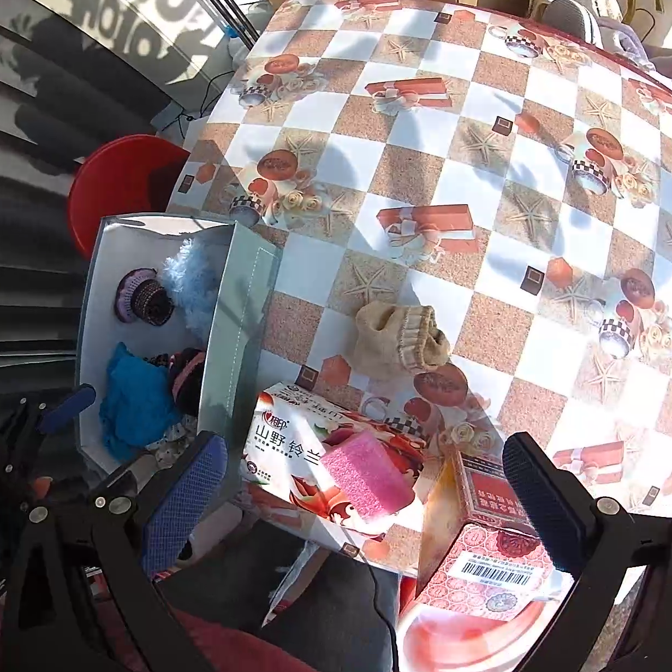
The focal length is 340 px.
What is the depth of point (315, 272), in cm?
33.2
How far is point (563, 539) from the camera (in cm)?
6.4
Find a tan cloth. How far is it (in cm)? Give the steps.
Pixel: (398, 339)
Endpoints: (358, 338), (449, 346)
Size in the image = sqrt((449 - 358)^2 + (346 - 338)^2) = 91 px
Real size: about 7.7 cm
Depth = focal length * real size / size in the image = 340 * 7.7 / 91 = 28.8 cm
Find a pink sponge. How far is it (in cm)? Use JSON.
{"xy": [358, 465], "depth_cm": 24.0}
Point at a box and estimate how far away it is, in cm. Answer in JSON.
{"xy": [146, 238], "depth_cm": 35.3}
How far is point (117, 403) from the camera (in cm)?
29.6
